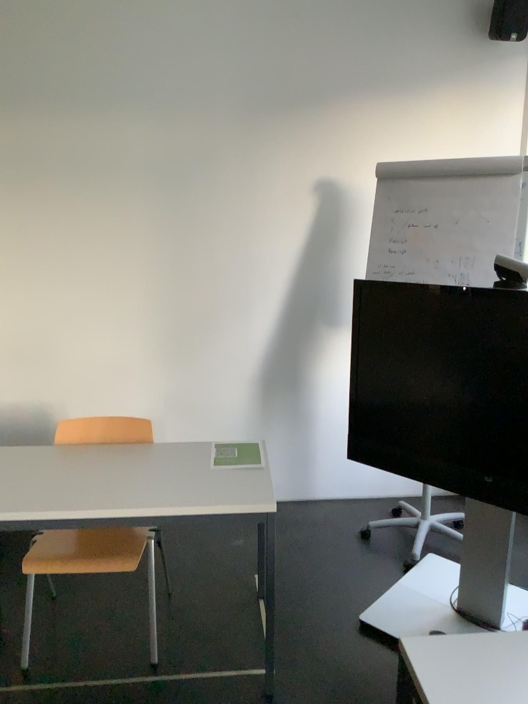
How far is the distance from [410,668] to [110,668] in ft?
4.64

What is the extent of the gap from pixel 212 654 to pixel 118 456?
0.84 m

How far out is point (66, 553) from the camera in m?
2.09

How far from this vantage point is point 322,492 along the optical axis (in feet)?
11.5

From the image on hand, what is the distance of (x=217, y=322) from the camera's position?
3281mm

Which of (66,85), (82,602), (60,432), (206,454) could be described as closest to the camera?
(206,454)

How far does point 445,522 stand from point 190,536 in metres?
1.36

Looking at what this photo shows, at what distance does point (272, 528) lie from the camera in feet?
10.4

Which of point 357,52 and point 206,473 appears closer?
point 206,473

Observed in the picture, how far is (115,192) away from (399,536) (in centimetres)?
233

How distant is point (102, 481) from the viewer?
2.09m

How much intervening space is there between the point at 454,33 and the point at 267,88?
3.41ft

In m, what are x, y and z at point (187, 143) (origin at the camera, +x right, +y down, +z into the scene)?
(-0.40, -1.06, 3.08)

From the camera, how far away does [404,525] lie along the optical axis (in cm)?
313

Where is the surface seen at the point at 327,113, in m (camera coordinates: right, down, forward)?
(0.34, -1.23, 3.12)

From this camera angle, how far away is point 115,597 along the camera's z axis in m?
2.58

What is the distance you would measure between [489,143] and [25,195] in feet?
8.30

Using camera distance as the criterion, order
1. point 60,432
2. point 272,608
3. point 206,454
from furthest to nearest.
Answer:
1. point 60,432
2. point 206,454
3. point 272,608

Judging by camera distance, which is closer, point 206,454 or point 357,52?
point 206,454

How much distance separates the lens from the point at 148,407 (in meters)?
3.32

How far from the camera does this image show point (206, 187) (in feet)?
10.3

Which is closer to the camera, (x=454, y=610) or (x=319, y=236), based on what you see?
(x=454, y=610)

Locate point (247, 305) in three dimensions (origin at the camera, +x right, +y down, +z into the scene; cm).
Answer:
(-9, -22, 328)
